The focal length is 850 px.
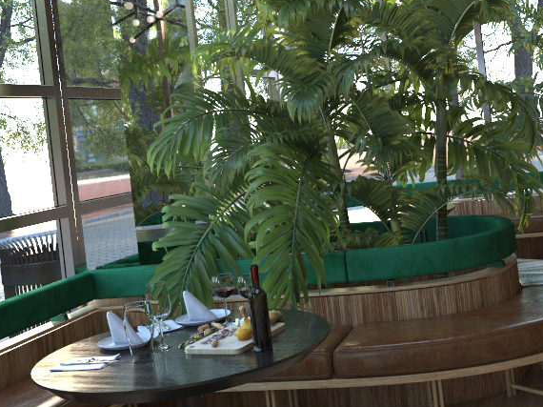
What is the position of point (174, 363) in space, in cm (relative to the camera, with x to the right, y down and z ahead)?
(-33, 55, 302)

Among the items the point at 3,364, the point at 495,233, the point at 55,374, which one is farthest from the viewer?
the point at 495,233

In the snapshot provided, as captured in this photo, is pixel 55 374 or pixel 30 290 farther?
pixel 30 290

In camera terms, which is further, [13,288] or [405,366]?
[13,288]

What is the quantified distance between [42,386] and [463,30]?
6.45 metres

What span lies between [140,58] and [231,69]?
741mm

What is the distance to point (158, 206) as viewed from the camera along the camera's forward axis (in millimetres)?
5268

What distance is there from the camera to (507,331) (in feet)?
13.0

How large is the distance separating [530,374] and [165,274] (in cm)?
210

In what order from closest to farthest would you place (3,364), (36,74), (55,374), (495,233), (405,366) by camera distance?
(55,374), (405,366), (3,364), (495,233), (36,74)

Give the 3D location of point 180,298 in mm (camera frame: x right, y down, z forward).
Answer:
(-474, 497, 4597)

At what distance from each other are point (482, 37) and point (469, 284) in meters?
4.53

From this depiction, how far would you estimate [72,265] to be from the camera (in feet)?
16.6

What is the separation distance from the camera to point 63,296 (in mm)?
4688

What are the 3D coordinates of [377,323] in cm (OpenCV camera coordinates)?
(55, 62, 440)

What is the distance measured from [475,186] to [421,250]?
50 cm

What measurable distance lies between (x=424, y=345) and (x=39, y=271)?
2198 millimetres

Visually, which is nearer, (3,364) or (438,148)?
(3,364)

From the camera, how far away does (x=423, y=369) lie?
13.0 ft

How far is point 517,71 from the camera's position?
8.21 m

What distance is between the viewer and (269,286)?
421 cm

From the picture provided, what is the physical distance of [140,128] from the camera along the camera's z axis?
5.12 m

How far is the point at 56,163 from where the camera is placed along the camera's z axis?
5028 mm
